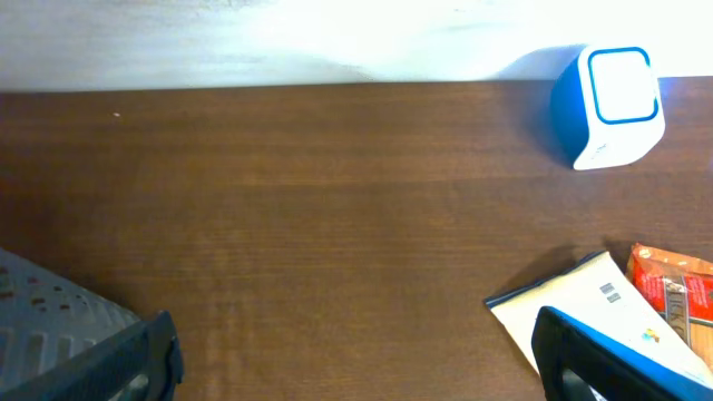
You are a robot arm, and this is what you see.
For alignment with the grey basket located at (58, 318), would you move the gripper left or right?
Answer:
Easy: left.
camera to the grey basket distance pls
Answer:
I'd say 218 mm.
